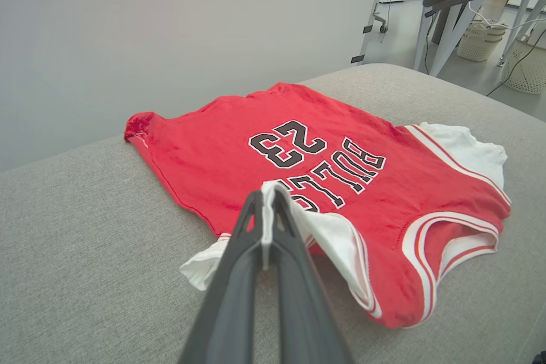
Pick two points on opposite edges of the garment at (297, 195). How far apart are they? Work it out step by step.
Actual size ≈ 39.1 cm
Opposite edges: (148, 163), (497, 239)
Apparent size = √((497 - 148)² + (239 - 163)²) = 357 px
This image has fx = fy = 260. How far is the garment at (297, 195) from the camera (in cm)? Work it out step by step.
Depth = focal length · actual size / apparent size = 260 · 39.1 / 357 = 28.5 cm
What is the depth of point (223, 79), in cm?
66.5
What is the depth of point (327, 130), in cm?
37.1
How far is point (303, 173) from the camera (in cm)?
30.5
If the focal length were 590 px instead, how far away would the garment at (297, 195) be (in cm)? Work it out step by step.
Depth = focal length · actual size / apparent size = 590 · 39.1 / 357 = 64.6 cm
